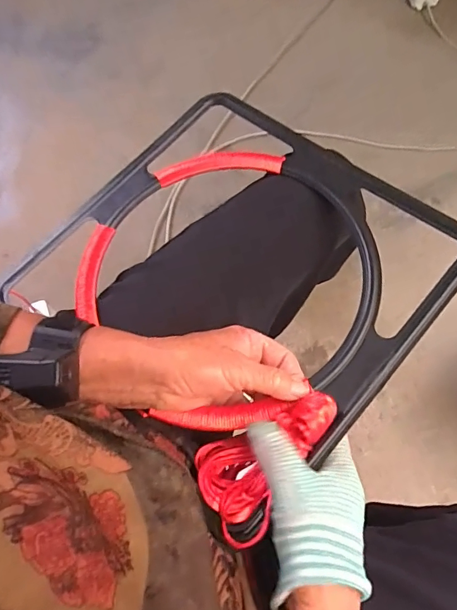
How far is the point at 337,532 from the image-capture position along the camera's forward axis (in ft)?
0.89

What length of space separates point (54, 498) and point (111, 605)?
57 mm

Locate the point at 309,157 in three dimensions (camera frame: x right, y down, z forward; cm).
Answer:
(8.2, -14.9, 44.1)

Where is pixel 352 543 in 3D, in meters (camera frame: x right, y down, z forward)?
(0.081, 0.155, 0.278)

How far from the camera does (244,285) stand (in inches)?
16.50

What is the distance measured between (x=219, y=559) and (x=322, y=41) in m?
1.57

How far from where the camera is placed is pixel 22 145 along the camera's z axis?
1.22 meters

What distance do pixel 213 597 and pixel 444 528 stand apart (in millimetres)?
289

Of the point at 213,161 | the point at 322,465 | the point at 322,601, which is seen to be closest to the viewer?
the point at 322,601

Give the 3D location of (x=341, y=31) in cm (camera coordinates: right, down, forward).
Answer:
(36.2, -87.2, 140.1)

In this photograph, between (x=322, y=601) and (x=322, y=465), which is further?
(x=322, y=465)

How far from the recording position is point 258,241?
41.1 cm

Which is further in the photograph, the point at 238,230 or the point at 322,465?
the point at 238,230

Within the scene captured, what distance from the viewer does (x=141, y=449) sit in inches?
11.11

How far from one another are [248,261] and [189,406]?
0.493 feet

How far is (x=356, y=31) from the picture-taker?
55.06 inches

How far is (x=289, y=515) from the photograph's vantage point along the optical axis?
273 mm

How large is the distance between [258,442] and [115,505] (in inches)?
4.07

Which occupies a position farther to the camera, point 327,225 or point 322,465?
point 327,225

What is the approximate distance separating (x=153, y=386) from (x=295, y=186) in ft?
0.78

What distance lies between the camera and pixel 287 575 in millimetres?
259

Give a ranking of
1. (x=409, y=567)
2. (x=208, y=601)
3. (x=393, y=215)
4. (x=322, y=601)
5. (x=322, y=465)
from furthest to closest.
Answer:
(x=393, y=215), (x=409, y=567), (x=322, y=465), (x=322, y=601), (x=208, y=601)

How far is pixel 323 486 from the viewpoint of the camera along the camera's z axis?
0.961ft
